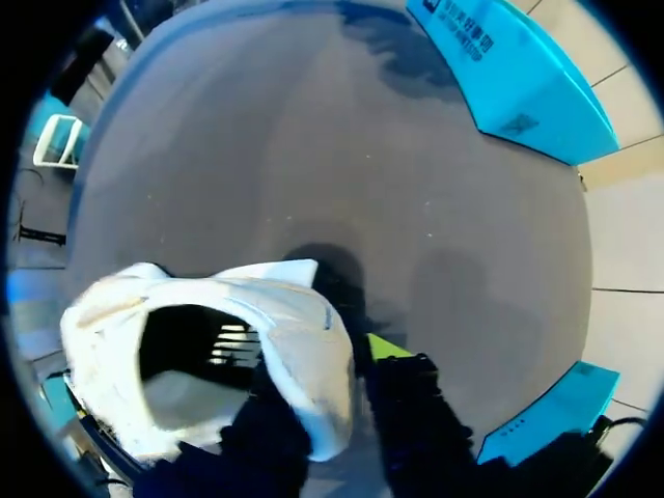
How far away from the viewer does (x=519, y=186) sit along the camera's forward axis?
0.195 m

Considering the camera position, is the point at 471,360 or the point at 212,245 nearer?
the point at 212,245

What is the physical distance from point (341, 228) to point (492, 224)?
0.154 metres

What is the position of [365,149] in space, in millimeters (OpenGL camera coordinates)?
(16, 91, -173)

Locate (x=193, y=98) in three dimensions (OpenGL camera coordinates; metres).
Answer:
(-0.178, 0.182, -0.155)

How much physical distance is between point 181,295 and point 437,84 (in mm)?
309

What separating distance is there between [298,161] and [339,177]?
1.49 inches

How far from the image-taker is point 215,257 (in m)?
0.156

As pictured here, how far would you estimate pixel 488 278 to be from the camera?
184 mm

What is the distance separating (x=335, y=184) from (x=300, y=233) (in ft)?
0.161

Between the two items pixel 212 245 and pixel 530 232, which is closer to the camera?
pixel 212 245

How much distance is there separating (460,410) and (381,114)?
326 millimetres

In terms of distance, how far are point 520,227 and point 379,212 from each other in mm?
175

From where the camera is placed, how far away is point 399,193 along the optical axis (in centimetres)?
17.5

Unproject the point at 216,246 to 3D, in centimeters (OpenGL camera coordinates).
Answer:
(-10.7, 0.7, -15.6)

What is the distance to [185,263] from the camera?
0.498ft

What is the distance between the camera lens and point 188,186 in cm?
15.4

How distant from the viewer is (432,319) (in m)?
0.175

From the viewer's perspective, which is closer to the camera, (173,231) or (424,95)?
(173,231)

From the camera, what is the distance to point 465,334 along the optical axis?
0.179 meters

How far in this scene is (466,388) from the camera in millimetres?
179
